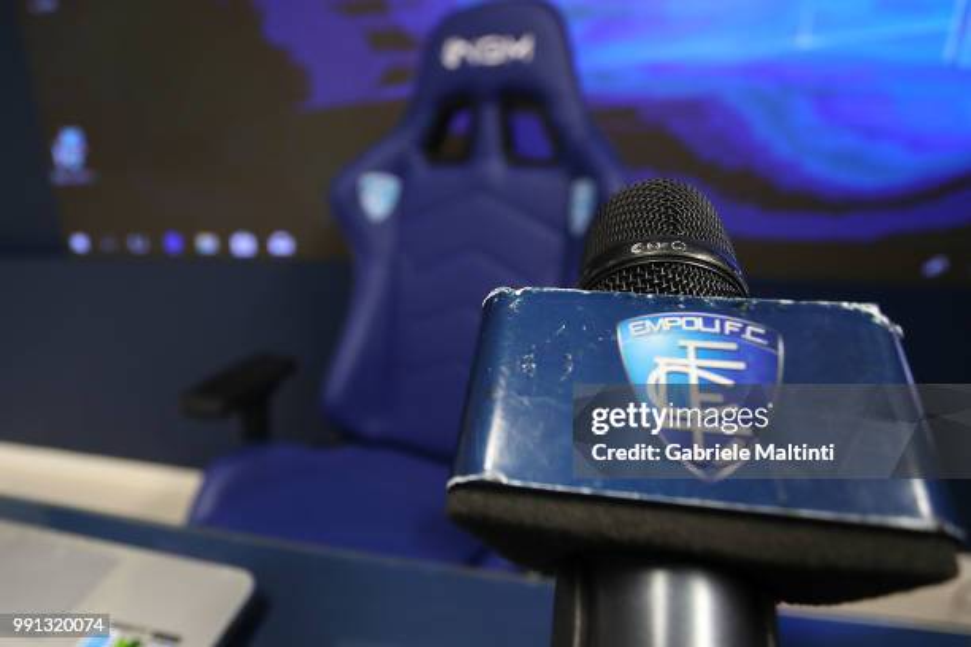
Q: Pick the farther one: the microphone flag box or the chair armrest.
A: The chair armrest
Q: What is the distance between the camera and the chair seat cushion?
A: 1.002m
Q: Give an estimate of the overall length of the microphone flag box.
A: 0.175m
